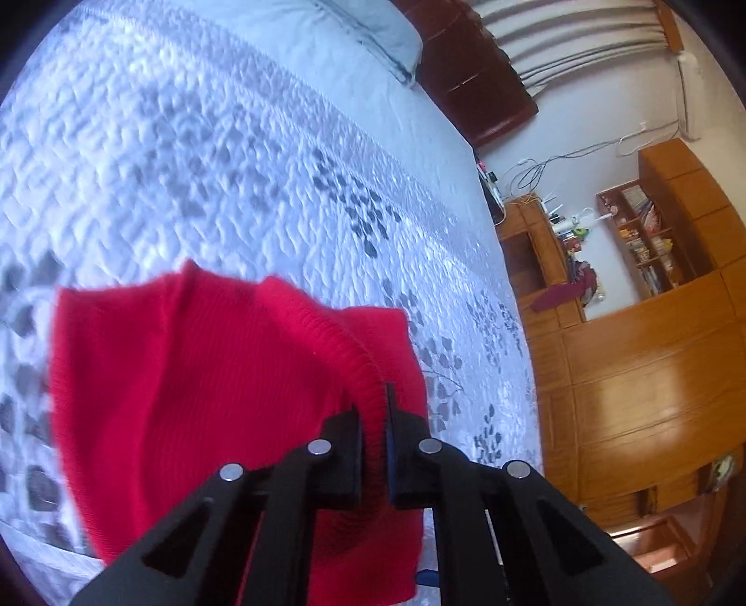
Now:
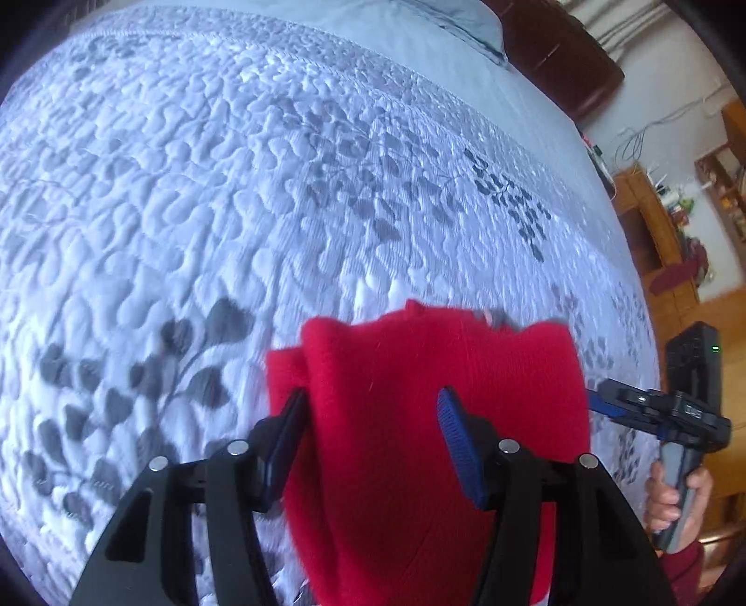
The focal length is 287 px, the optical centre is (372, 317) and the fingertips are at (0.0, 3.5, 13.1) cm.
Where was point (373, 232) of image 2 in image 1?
[179, 209]
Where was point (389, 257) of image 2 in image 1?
[186, 231]
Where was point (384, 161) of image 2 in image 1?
[218, 151]
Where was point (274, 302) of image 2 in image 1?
[80, 258]
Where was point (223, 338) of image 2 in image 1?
[41, 282]
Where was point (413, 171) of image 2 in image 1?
[244, 162]
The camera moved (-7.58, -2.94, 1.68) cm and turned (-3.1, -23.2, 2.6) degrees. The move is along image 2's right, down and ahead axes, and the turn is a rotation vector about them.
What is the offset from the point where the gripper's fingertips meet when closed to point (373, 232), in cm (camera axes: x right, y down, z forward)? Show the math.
Same point in image 1: (179, 209)
Lens distortion: too large to triangulate
Depth by eye ~ 20.2 cm
Right of the camera ~ 0.1 cm
Down from the camera ~ -6.2 cm
Offset = (right, down, depth) - fingertips = (0.1, -6.2, 20.2) - (0.0, 3.5, 13.1) = (0.1, -9.7, 7.1) cm
If I closed now, would that point be between the fingertips? no
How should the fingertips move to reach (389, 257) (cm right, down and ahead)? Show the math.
Same point in image 1: (186, 231)
Lens distortion: too large to triangulate
Depth by eye ~ 20.1 cm
Right of the camera = (x - centre x) * depth / focal length = (389 - 372) * 20.1 / 287 = 1.2 cm
Down from the camera = (y - centre y) * depth / focal length = (257 - 317) * 20.1 / 287 = -4.2 cm
Offset = (right, down, depth) - fingertips = (1.2, -4.2, 20.1) - (0.0, 3.5, 13.1) = (1.2, -7.7, 7.0) cm
If I closed now, would that point be between the fingertips? no
